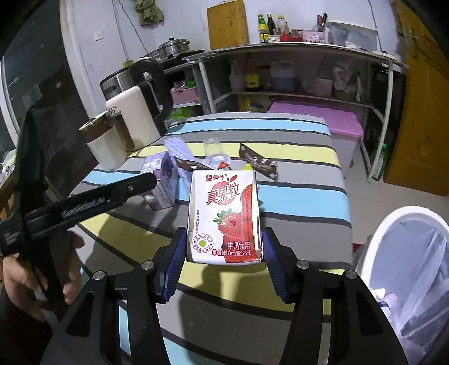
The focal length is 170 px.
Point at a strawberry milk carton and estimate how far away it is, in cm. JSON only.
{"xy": [223, 228], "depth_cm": 11.8}
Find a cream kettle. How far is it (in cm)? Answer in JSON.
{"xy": [130, 97], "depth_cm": 32.8}
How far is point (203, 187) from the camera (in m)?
0.130
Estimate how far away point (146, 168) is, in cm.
21.5
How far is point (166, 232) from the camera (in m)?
0.201
